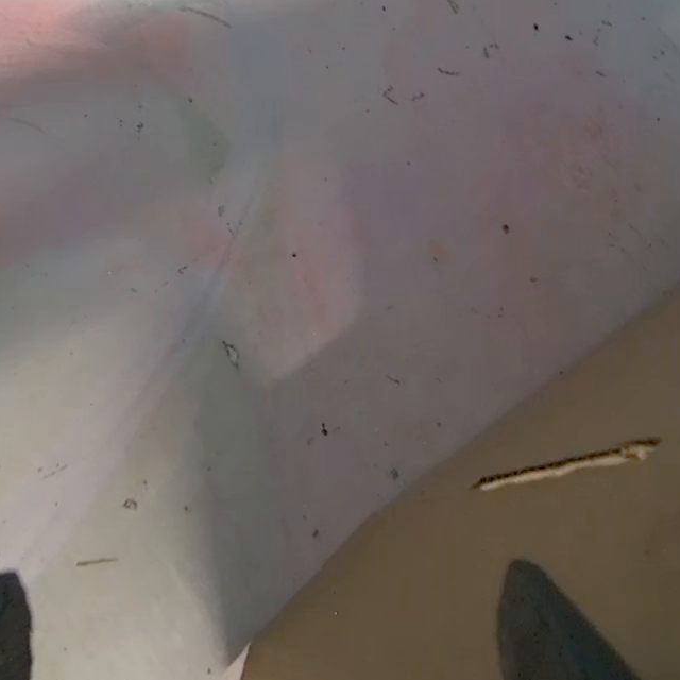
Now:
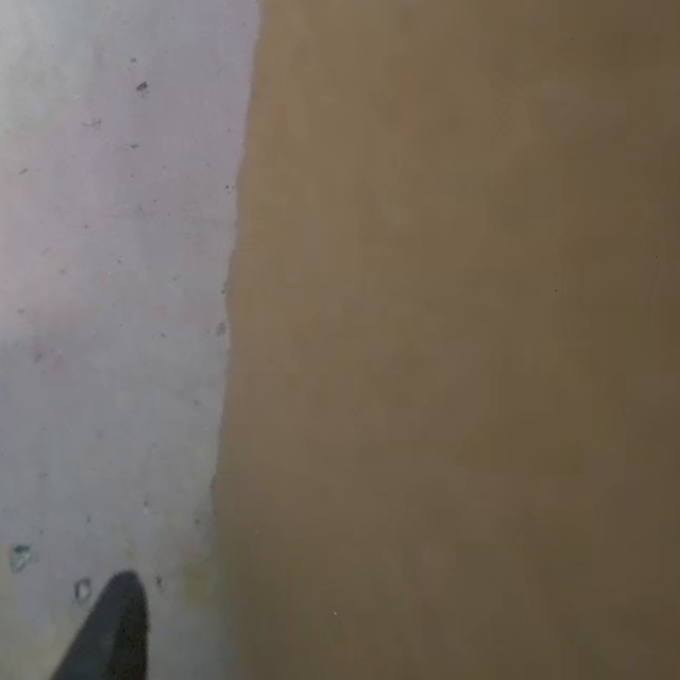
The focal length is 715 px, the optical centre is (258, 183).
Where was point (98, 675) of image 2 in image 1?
on the gripper
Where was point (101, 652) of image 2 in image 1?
on the gripper
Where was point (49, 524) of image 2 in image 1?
out of view
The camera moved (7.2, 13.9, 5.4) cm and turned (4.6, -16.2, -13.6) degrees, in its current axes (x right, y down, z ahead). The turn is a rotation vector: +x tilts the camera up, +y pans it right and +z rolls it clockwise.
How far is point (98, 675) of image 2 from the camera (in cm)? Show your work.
In image 1: it moves with the camera, so can't triangulate
Depth by eye ≈ 7.4 cm
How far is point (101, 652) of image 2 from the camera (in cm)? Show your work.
In image 1: it moves with the camera, so can't triangulate
Depth by eye ≈ 7.8 cm
